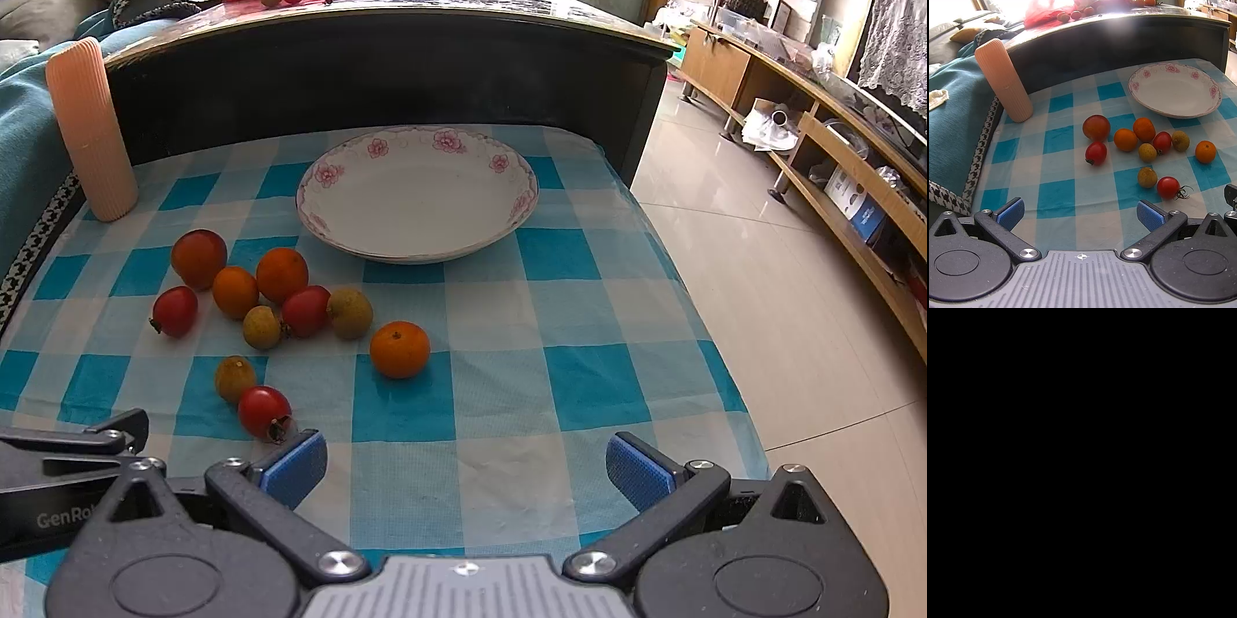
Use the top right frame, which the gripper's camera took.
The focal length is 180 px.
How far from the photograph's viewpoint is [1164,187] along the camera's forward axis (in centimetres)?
19.1

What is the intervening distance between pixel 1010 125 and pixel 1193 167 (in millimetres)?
372

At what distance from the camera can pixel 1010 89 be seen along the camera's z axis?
311 millimetres

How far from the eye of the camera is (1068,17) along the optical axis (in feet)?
1.27

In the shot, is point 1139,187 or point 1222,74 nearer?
point 1139,187

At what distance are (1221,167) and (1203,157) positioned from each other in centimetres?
3.9

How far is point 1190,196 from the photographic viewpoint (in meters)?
0.19

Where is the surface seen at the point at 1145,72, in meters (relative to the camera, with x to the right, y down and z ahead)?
(0.136, -0.177, 0.338)

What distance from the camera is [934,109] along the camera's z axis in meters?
0.23

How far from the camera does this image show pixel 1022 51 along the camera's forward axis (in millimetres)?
344

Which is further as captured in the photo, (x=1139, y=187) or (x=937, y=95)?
(x=937, y=95)

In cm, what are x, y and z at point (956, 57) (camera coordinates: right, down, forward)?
(-83.8, -65.2, 81.8)

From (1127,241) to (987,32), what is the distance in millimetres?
858

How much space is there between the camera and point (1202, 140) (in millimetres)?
236

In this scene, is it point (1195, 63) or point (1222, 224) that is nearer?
point (1222, 224)

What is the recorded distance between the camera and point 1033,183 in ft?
0.88

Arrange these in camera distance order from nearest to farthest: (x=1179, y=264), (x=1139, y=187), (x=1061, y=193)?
1. (x=1179, y=264)
2. (x=1139, y=187)
3. (x=1061, y=193)

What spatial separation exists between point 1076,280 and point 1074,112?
1.083ft

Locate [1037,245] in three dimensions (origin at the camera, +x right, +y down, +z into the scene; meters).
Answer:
(-0.060, 0.120, 0.204)

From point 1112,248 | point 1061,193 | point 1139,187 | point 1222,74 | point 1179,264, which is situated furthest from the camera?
point 1222,74

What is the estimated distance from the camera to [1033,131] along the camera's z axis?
34.7cm

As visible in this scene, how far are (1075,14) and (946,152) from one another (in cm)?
45.4

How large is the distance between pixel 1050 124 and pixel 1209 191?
0.996 ft
